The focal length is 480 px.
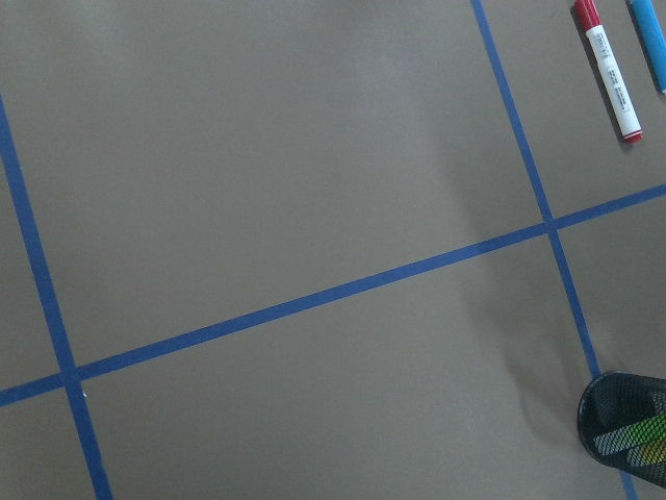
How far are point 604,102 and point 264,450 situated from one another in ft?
1.419

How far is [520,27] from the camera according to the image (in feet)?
1.454

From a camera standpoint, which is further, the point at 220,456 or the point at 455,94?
the point at 455,94

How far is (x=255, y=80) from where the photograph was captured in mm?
383

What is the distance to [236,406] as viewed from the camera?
0.355 metres

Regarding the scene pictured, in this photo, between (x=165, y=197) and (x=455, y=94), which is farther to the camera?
(x=455, y=94)

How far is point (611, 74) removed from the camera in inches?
17.61

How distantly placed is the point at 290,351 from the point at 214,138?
0.569 feet

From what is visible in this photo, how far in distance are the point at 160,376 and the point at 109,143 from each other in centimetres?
17.4

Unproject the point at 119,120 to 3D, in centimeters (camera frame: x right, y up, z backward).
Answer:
(-15.8, 9.7, -35.7)

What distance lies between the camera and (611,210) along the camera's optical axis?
446mm

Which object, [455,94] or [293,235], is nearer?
[293,235]

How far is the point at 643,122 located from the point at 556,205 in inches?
5.28

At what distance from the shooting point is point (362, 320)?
38.3cm

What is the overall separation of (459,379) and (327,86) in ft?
0.863

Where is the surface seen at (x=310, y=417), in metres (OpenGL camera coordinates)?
(-0.017, -0.125, -0.366)

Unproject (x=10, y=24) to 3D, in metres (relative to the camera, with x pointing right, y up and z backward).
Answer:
(-0.233, 0.164, -0.346)

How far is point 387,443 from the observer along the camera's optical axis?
1.239ft

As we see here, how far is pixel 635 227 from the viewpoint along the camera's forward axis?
45.0 cm

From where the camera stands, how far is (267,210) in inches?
14.74

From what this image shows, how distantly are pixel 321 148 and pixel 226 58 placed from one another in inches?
3.98
